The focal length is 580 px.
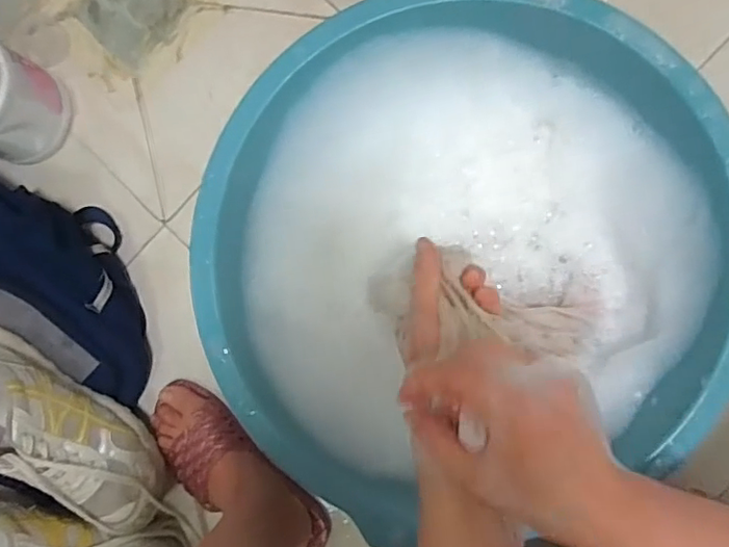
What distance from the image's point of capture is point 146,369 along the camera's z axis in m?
0.626

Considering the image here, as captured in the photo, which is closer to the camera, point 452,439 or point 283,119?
point 452,439

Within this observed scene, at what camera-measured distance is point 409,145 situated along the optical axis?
48.3 centimetres

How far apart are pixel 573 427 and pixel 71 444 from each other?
1.508 feet

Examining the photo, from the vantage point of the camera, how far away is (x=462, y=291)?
15.73 inches

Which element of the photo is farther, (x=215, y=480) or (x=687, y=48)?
(x=687, y=48)

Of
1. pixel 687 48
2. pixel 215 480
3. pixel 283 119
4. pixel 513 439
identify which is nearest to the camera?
pixel 513 439

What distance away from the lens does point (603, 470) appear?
0.297m

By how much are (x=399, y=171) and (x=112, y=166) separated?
34.9 centimetres

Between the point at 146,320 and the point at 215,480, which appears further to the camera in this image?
the point at 146,320

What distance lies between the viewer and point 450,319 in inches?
14.82

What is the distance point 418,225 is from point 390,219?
0.025 meters

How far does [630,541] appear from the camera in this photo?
290 mm

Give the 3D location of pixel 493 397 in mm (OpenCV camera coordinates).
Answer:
(66, 64, 303)

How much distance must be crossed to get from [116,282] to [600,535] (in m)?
0.493

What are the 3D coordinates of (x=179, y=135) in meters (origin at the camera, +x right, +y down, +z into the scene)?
(-0.206, -0.153, 0.630)

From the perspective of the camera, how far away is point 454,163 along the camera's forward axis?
0.496 metres

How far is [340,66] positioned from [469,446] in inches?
11.47

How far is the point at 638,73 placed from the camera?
43.4 centimetres

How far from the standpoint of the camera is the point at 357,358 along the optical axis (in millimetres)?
469

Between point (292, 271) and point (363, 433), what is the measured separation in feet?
0.453

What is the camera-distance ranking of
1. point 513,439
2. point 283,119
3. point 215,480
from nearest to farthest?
point 513,439
point 283,119
point 215,480

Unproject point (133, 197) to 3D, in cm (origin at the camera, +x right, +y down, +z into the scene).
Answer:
(-26.0, -8.6, 63.6)
